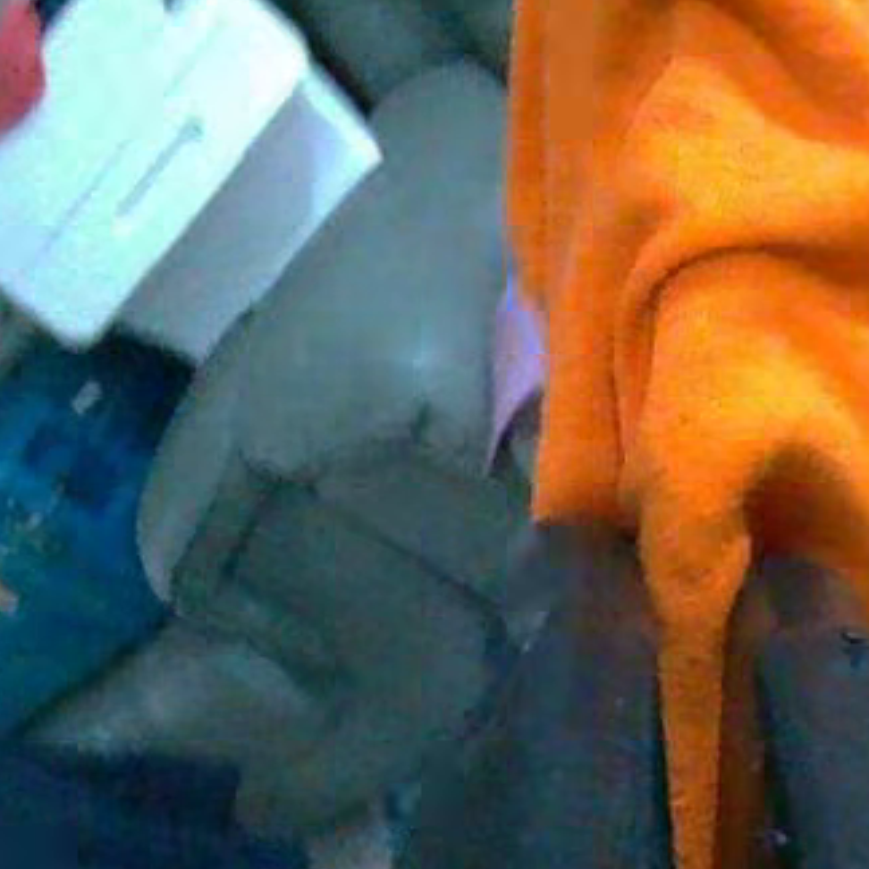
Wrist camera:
Suppose the image were accidentally flipped top-to-bottom. On which side of centre would the orange garment at pixel column 811, row 358 then be, left or right?
Answer:
right
Relative to the white box at pixel column 183, row 151, is steering to the left a move away from or toward it?
Answer:
toward
If you guide a person facing the camera toward the white box at pixel column 183, row 151 by clock directions, with 12 straight ahead, is it closer to 3 o'clock or 9 o'clock?
Answer:
3 o'clock
